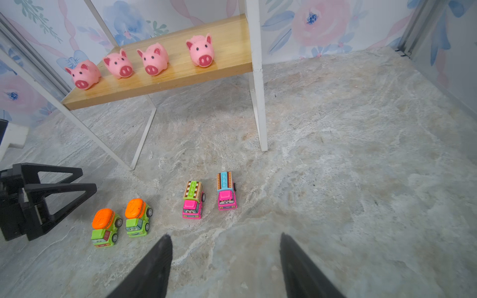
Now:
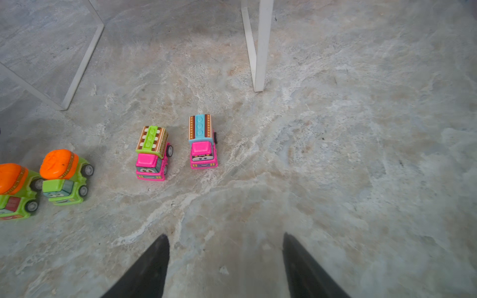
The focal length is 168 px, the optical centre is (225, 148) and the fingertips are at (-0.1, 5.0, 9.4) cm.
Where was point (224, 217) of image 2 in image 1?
[243, 246]
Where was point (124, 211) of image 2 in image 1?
[173, 241]
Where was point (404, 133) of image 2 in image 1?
[377, 179]
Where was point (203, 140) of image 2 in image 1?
[226, 190]
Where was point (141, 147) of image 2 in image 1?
[186, 196]
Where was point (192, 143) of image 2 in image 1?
[219, 192]
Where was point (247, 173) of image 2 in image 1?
[258, 213]
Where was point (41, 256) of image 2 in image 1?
[120, 273]
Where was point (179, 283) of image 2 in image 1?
[213, 294]
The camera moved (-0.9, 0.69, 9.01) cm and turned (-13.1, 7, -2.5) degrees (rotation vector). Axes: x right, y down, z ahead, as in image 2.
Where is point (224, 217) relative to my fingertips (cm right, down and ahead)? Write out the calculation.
In image 1: (243, 246)
Lens distortion: small, but non-square pixels can throw off triangulation
Estimated depth ≈ 16.7 cm
Right of the camera ≈ -0.1 cm
Down from the camera ≈ 6.5 cm
Offset = (right, down, depth) − fingertips = (-0.1, 6.5, 16.7) − (-0.1, 5.0, 9.4) = (0.0, 1.5, 7.3) cm
Between the fingers? no
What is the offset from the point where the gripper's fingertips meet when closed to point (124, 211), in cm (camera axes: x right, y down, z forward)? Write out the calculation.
In image 1: (173, 241)
Lens distortion: small
Without the rotation = (173, 241) rotated by (13.1, -7, 2.5) degrees = (152, 196)
Disparity in x = 152 − 124 = 28 px
Pixels from centre = 152 − 225 = -73 px
Depth = (focal length × move right − pixels from centre × move ahead) ÷ disparity = (168 × (-0.9) − (-73) × 9.01) ÷ 28 = (-151.2 − (-657.73)) ÷ 28 = 506.53 ÷ 28 = 18.1 cm
Right of the camera ≈ -10.9 cm
Down from the camera ≈ 6.4 cm
Offset = (right, down, depth) − fingertips = (-10.9, 6.4, 18.1) − (-0.1, 5.0, 9.4) = (-10.8, 1.4, 8.7) cm
Between the fingers? no
